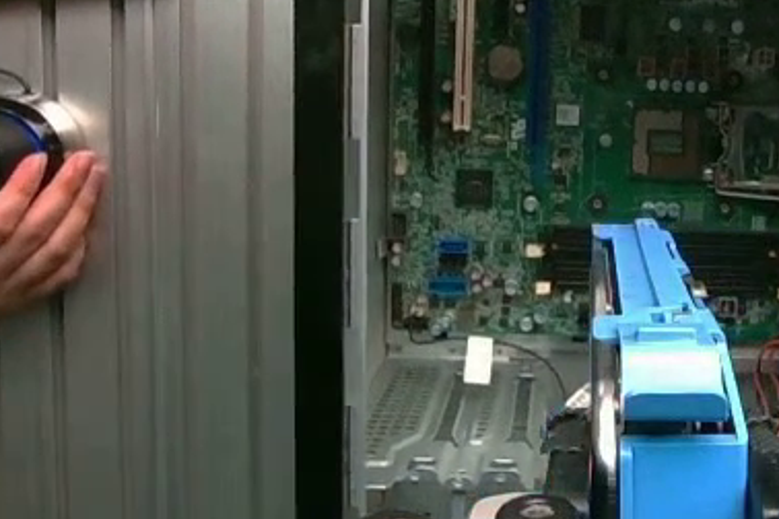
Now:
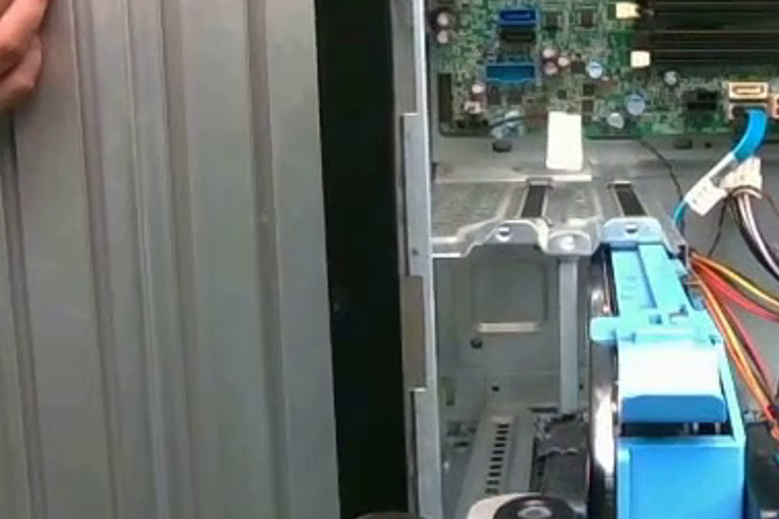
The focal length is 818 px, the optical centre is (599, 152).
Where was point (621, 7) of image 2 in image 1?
[531, 248]
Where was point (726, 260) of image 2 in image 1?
hidden
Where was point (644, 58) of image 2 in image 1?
[546, 287]
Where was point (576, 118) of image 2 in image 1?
[488, 341]
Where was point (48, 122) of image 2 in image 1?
[90, 297]
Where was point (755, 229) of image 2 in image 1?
hidden
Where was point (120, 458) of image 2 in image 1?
out of view
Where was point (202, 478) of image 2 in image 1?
out of view
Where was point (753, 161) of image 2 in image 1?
hidden
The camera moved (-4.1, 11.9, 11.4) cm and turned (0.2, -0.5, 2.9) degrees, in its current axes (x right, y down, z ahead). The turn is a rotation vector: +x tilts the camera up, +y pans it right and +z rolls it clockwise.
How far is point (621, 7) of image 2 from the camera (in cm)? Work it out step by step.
Match in image 1: (531, 248)
Lens distortion: small
Without the rotation = (531, 248) rotated by (-0.2, 0.5, -2.9) degrees = (543, 254)
Disparity in y = 254 - 7 = 247 px
Pixels from centre = 254 - 152 = 102 px
Depth = (focal length · move down - pixels from centre · move ahead) / disparity = (818 · 11.9 - 102 · 11.4) / 247 = (9734.2 - 1162.8) / 247 = 8571.4 / 247 = 34.7 cm
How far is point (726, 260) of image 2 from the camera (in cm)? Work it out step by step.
Match in image 1: hidden, so can't triangulate
Depth ≈ 38.4 cm
